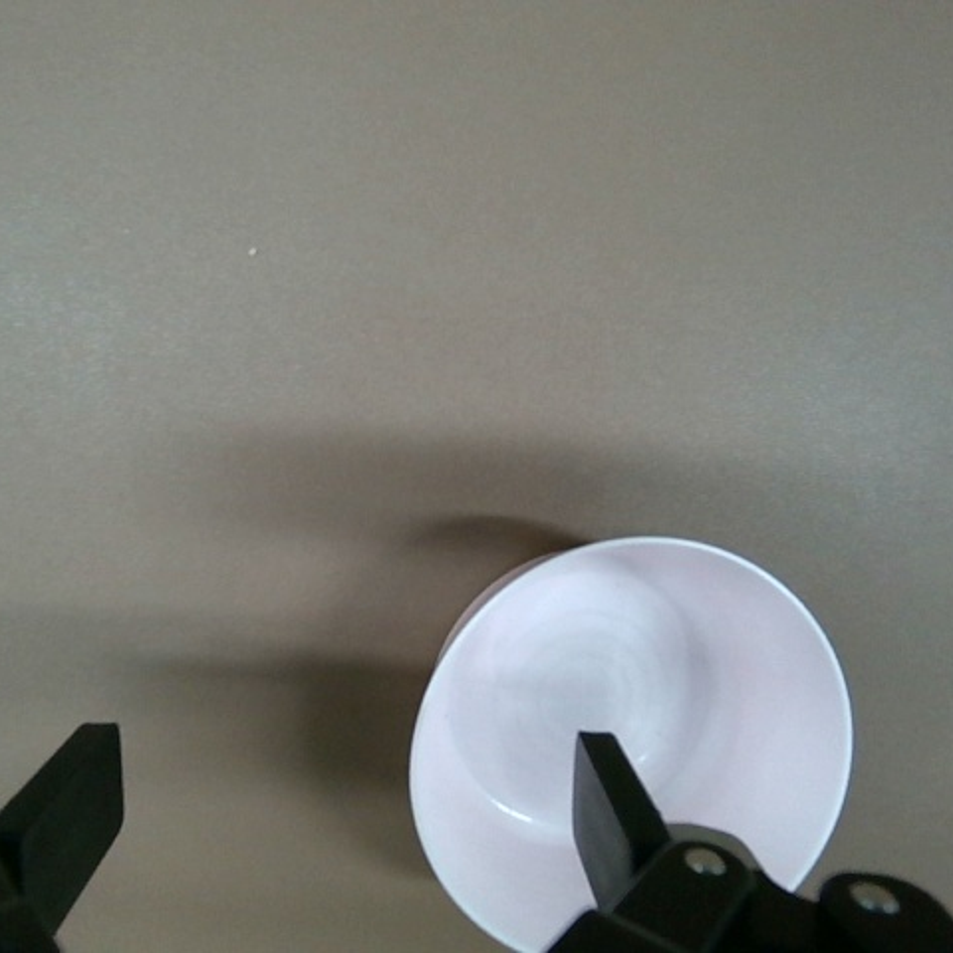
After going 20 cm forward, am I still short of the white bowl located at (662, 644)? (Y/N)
N
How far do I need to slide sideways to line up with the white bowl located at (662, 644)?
Right by 9.5 cm
